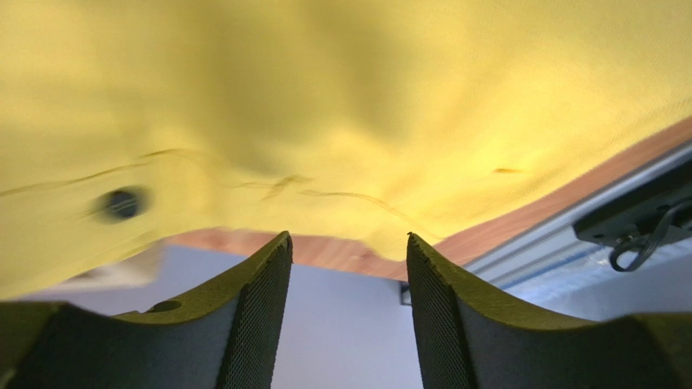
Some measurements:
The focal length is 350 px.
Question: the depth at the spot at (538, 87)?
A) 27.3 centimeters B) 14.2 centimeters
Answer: B) 14.2 centimeters

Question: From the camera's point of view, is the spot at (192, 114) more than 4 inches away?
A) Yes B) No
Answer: A) Yes

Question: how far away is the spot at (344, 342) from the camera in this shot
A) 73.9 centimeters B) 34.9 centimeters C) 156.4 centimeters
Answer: B) 34.9 centimeters

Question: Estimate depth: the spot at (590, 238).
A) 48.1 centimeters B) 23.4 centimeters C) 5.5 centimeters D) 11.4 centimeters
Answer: B) 23.4 centimeters

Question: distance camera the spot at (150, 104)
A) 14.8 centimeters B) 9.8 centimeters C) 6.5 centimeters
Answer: A) 14.8 centimeters

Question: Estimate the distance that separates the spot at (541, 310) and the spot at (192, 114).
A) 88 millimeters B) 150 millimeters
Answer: B) 150 millimeters

